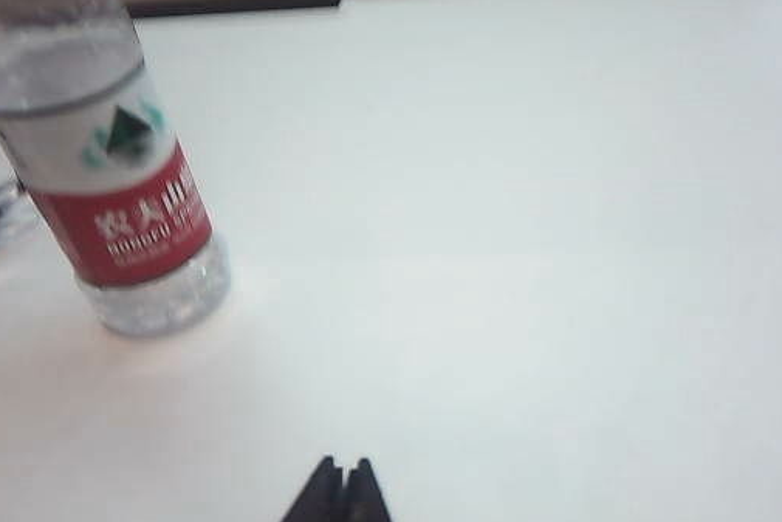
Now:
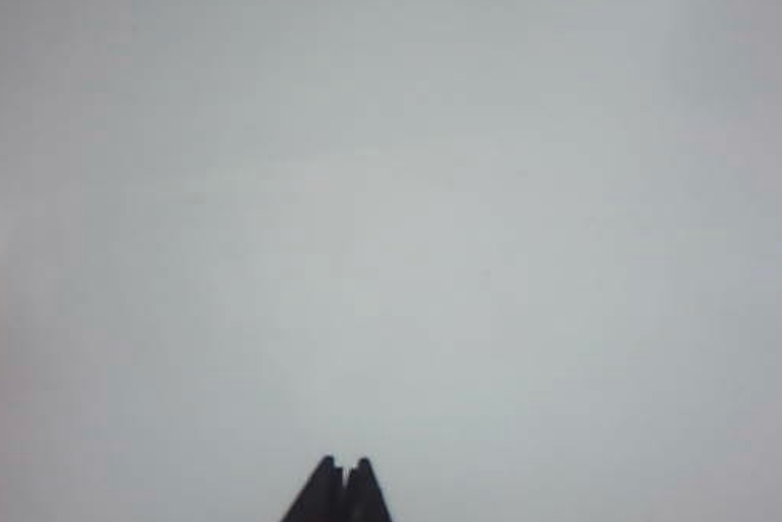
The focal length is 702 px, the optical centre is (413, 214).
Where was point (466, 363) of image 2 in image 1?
[685, 497]
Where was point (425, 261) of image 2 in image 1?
[642, 380]
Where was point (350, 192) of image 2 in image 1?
[567, 296]
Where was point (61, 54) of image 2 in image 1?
[306, 126]
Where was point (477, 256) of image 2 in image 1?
[697, 384]
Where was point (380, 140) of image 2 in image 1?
[596, 244]
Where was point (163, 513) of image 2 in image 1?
out of view
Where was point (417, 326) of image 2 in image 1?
[634, 448]
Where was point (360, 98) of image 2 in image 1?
[576, 198]
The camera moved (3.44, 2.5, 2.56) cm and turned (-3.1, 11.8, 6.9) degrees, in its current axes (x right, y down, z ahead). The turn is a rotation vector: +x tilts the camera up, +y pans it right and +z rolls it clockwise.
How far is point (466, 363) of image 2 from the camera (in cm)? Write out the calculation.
In image 1: (685, 497)
Lens distortion: small
Corrected for the turn = (685, 497) rotated by (3.1, -11.8, -6.9) degrees = (553, 415)
Disparity in x = 553 − 466 = 87 px
Pixels from centre = 553 − 413 = 140 px
Depth = (focal length × move right − pixels from centre × move ahead) ÷ disparity = (702 × 3.44 − 140 × 2.56) ÷ 87 = (2414.88 − 358.4) ÷ 87 = 2056.48 ÷ 87 = 23.6 cm
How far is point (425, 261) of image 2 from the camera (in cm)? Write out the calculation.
In image 1: (642, 380)
Lens distortion: small
Corrected for the turn = (642, 380) rotated by (3.1, -11.8, -6.9) degrees = (504, 315)
Disparity in x = 504 − 425 = 79 px
Pixels from centre = 504 − 413 = 91 px
Depth = (focal length × move right − pixels from centre × move ahead) ÷ disparity = (702 × 3.44 − 91 × 2.56) ÷ 79 = (2414.88 − 232.96) ÷ 79 = 2181.92 ÷ 79 = 27.6 cm
